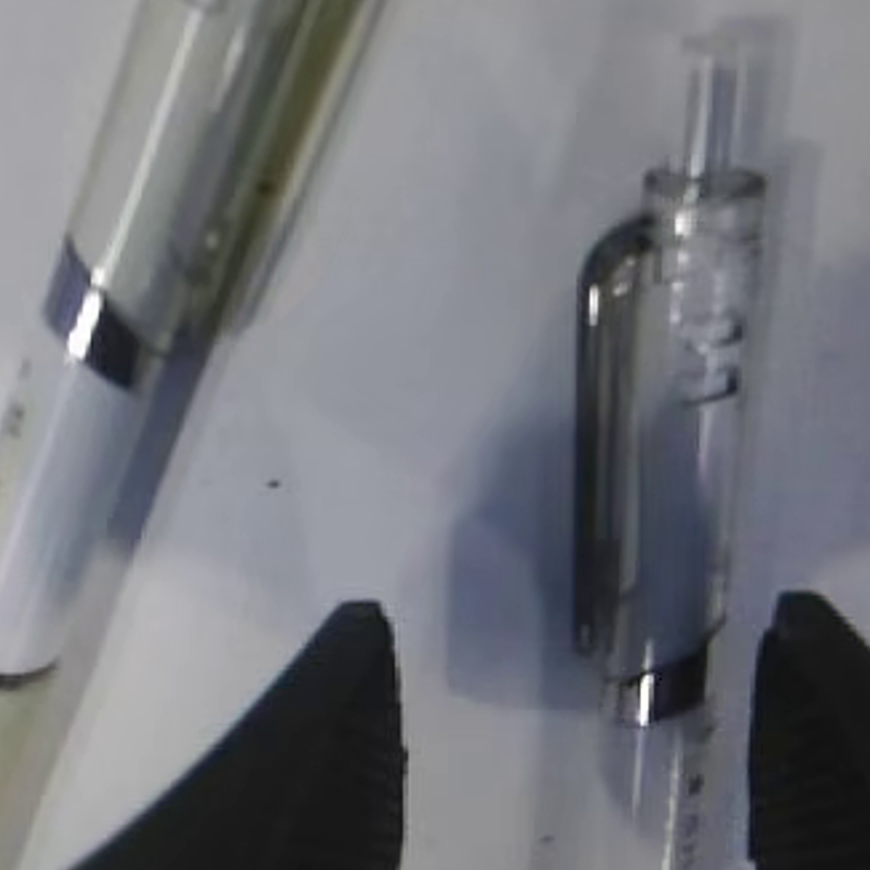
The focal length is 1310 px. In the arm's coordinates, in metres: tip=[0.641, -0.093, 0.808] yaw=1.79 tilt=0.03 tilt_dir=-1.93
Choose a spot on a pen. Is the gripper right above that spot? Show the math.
Pen: pixel (668, 278)
Spot straight below the gripper: (569, 611)
Gap right in the image ≈ 0.008 m
Gap up in the image ≈ 0.033 m
Image right, in the arm's axes = (cos(yaw), sin(yaw)) = (cos(1.79), sin(1.79)) = (-0.217, 0.976)
Image up, in the arm's axes = (-sin(yaw), cos(yaw)) = (-0.976, -0.217)
Move = gap right * image right + gap up * image up = 0.008 * (-0.217, 0.976) + 0.033 * (-0.976, -0.217) = (-0.034, 0.001) m
Target = tip + move = (0.641, -0.093) + (-0.034, 0.001) = (0.607, -0.092) m
Length of the move = sqrt((-0.034)^2 + 0.001^2) = 0.034 m
Lined up (within 0.02 m)? 0.034 >= 0.02, so no
